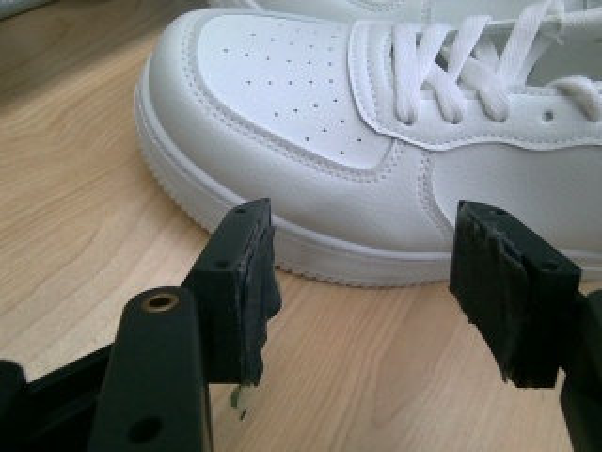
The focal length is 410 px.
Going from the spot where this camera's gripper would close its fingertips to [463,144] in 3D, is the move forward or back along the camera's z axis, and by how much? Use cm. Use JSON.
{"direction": "forward", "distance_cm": 3.1}

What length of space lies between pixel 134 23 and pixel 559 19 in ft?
0.645

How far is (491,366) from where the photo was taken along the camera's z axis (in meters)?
0.180

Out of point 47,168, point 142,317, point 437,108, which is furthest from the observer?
point 47,168

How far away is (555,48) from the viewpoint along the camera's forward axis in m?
0.151

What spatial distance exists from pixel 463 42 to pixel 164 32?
10.8cm

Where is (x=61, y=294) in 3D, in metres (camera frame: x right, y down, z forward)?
(-0.083, 0.024, 0.147)

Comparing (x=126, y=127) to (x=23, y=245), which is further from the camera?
(x=126, y=127)

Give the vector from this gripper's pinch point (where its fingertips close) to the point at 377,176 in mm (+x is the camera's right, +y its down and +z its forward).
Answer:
(11, -20, 33)

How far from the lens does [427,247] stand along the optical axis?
15.9 cm

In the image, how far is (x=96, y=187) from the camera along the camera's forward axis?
168 millimetres

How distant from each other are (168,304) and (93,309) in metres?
0.091

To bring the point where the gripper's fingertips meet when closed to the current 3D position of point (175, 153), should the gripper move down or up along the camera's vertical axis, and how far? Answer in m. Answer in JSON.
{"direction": "up", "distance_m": 0.027}

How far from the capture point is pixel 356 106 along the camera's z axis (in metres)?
0.142

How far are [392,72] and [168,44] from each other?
79 millimetres

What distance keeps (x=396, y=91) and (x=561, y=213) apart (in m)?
0.083

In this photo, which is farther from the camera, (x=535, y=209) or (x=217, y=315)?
(x=535, y=209)

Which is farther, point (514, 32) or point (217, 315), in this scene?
point (514, 32)

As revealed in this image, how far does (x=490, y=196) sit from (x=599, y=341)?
0.329ft

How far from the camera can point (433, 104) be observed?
0.462 ft

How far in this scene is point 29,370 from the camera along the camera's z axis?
0.440 ft

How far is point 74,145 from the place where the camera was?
0.571 ft

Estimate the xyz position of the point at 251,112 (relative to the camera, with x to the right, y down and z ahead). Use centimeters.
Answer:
(-1.6, -3.8, 13.8)

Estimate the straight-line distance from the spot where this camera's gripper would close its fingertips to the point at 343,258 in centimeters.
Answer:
4.9

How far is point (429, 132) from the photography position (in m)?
0.141

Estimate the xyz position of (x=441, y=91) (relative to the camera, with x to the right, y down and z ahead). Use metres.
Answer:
(0.049, -0.047, 0.140)

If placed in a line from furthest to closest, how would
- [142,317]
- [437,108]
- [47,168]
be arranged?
[47,168]
[437,108]
[142,317]
